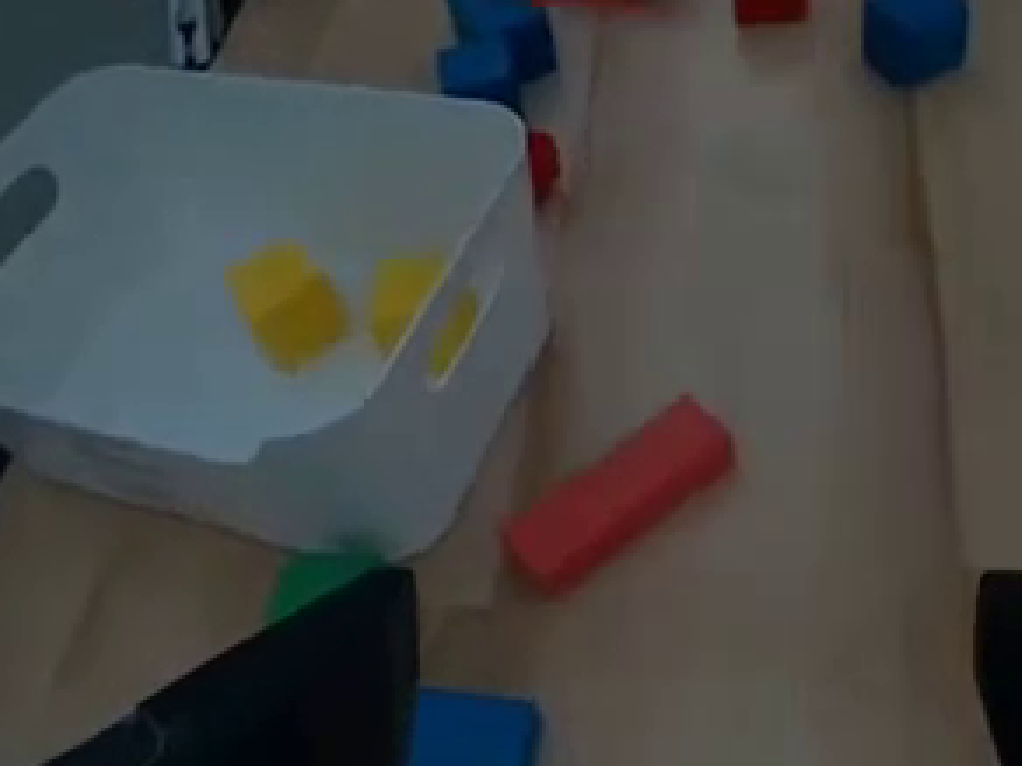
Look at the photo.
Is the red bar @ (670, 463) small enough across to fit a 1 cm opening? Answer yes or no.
No
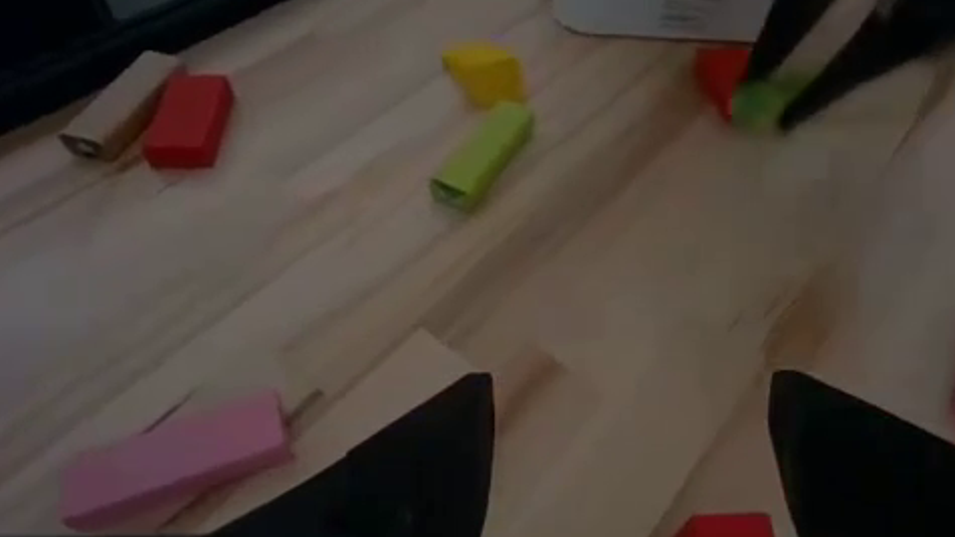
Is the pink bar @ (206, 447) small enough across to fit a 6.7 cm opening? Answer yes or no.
Yes
